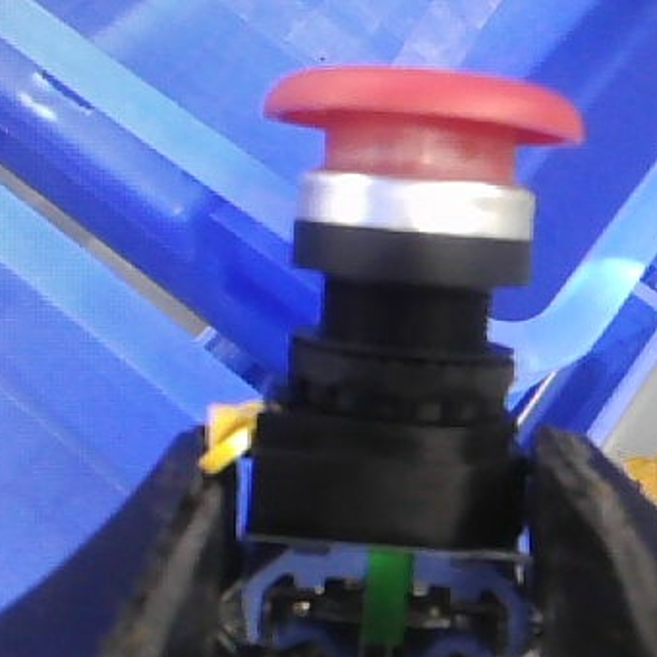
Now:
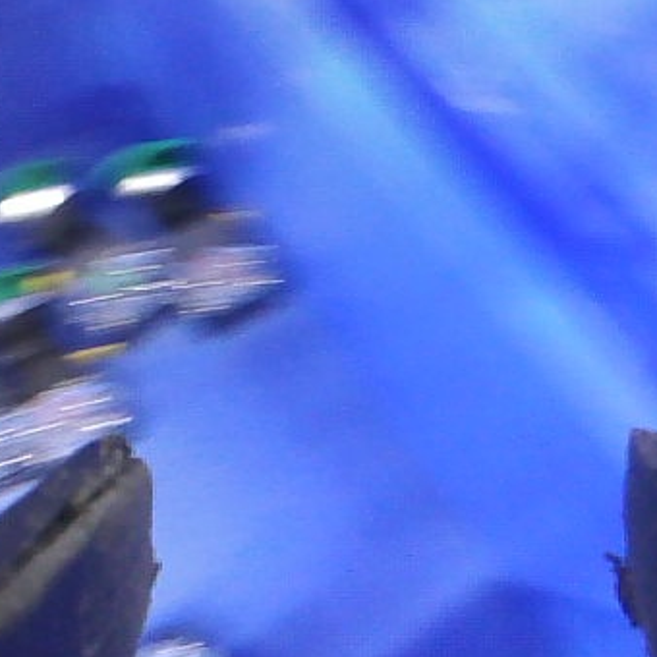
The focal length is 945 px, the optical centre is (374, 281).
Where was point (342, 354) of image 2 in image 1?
[15, 398]
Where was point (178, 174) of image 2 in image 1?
out of view
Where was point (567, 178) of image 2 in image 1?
[120, 172]
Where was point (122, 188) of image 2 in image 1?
out of view
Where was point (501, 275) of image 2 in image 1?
[34, 289]
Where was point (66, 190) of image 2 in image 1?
out of view
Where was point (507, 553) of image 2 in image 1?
hidden
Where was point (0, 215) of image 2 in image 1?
out of view
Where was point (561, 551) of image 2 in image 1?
hidden
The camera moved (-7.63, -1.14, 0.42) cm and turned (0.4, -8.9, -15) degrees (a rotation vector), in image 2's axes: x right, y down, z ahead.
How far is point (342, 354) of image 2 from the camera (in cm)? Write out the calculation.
In image 1: (15, 398)
Lens distortion: small
Without the rotation = (15, 398) rotated by (-0.4, 8.9, 15) degrees = (155, 325)
Shift in x = 155 − 342 = -187 px
Pixels from centre = 155 − 374 = -219 px
Depth = (focal length × move right − pixels from centre × move ahead) ÷ shift = (945 × (-7.63) − (-219) × 0.42) ÷ (-187) = (-7210.35 − (-91.98)) ÷ (-187) = -7118.37 ÷ (-187) = 38.1 cm
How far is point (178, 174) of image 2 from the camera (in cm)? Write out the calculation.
In image 1: out of view, so can't triangulate
Depth by eye ≈ 38.5 cm
